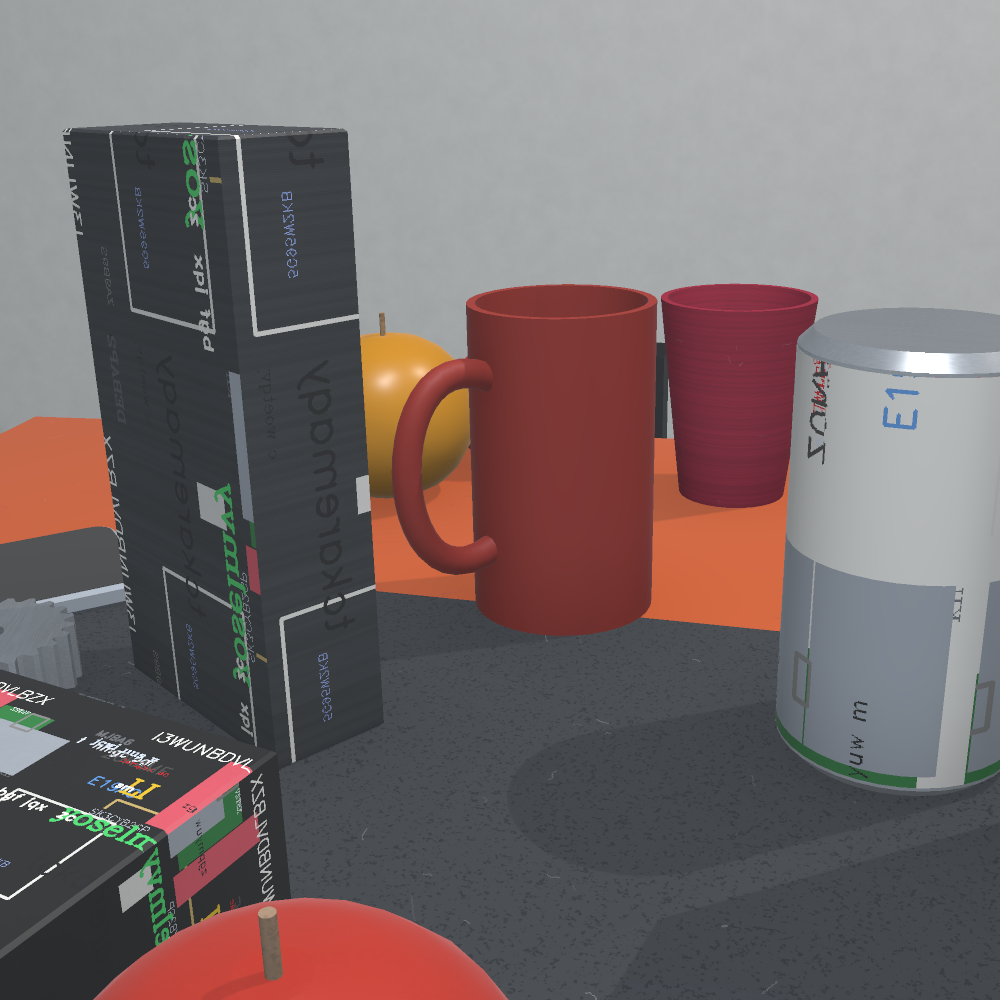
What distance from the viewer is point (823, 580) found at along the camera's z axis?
32.7 centimetres

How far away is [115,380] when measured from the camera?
1.225 ft

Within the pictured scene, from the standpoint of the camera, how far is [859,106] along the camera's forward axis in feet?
10.888

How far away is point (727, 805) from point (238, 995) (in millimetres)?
194

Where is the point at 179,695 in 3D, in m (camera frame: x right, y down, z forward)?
(-0.102, 0.062, 0.395)

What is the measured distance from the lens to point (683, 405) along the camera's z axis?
1.801 ft

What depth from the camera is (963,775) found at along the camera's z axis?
330mm

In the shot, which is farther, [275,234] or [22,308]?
[22,308]

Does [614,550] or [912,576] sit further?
[614,550]

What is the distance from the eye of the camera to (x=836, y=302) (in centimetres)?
349.9

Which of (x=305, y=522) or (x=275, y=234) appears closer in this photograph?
(x=275, y=234)

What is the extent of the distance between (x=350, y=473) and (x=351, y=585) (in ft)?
0.110

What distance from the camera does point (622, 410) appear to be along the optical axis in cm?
41.3

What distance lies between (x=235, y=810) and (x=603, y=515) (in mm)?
204

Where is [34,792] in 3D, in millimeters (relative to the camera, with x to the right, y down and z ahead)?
(-91, 57, 243)

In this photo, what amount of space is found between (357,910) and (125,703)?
0.227 metres

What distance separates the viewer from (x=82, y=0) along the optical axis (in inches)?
141.72

